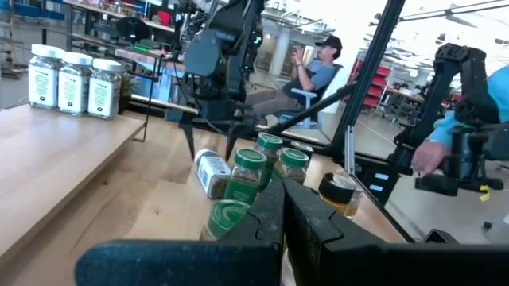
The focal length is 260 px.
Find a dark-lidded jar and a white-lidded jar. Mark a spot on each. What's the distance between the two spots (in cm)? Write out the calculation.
Dark-lidded jar: at (242, 187), depth: about 35.6 cm
White-lidded jar: at (106, 78), depth: about 47.3 cm
Difference in the image plane: about 31.6 cm
Depth difference = 47.3 - 35.6 = 11.7 cm
Total distance = sqrt(difference in the image plane^2 + depth difference^2) = sqrt(31.6^2 + 11.7^2) = 33.7 cm
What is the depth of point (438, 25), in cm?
390.5
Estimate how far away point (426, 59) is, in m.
4.038
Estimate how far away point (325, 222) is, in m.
0.066
